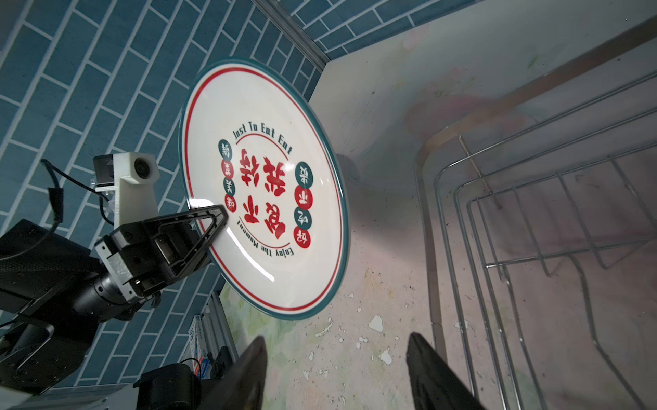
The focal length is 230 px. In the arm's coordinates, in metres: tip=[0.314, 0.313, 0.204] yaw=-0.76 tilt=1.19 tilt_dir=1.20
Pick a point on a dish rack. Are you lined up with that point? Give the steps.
Dish rack: at (546, 222)
Going straight down, the gripper lands at: (475, 360)
Error right in the picture: about 0.091 m
Error up in the picture: about 0.096 m
Picture right, in the arm's axes = (cos(yaw), sin(yaw)) = (cos(-0.76), sin(-0.76)) = (0.725, -0.689)
Picture up, in the arm's axes = (-sin(yaw), cos(yaw)) = (0.689, 0.725)
Move = error right * picture right + error up * picture up = 0.091 * (0.725, -0.689) + 0.096 * (0.689, 0.725) = (0.132, 0.007) m
New position = tip + move = (0.314, 0.313) + (0.132, 0.007) = (0.446, 0.320) m
Distance to move = sqrt(0.132^2 + 0.007^2) = 0.132 m
Lined up (within 0.02 m)? 0.132 >= 0.02, so no
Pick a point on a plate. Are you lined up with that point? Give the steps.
Plate: at (258, 164)
Going straight down, the gripper lands at: (475, 360)
Error right in the picture: about -0.056 m
Error up in the picture: about 0.117 m
Picture right, in the arm's axes = (cos(yaw), sin(yaw)) = (cos(-0.76), sin(-0.76)) = (0.725, -0.689)
Picture up, in the arm's axes = (-sin(yaw), cos(yaw)) = (0.689, 0.725)
Move = error right * picture right + error up * picture up = -0.056 * (0.725, -0.689) + 0.117 * (0.689, 0.725) = (0.040, 0.123) m
New position = tip + move = (0.314, 0.313) + (0.040, 0.123) = (0.354, 0.436) m
Distance to move = sqrt(0.040^2 + 0.123^2) = 0.129 m
Lined up (within 0.02 m)? 0.129 >= 0.02, so no
